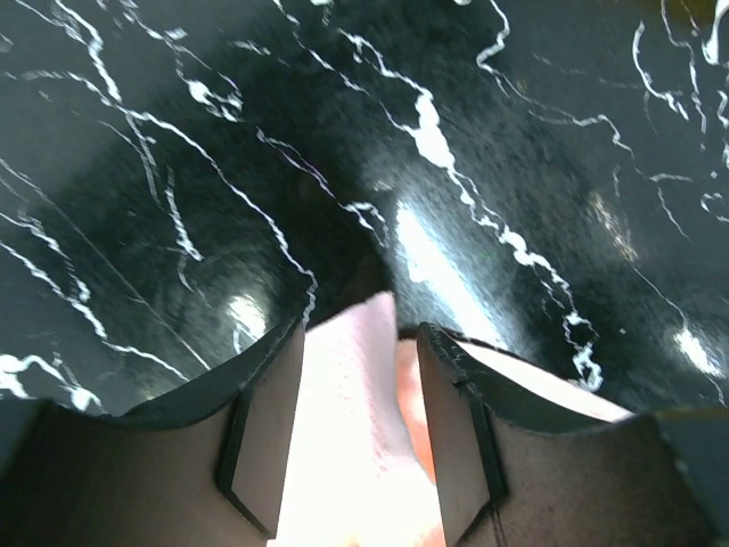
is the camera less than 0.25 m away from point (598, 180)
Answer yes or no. Yes
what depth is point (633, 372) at Depth: 0.20 m.
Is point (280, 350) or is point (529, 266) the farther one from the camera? Point (529, 266), by depth.
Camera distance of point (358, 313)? I'd say 0.18 m.
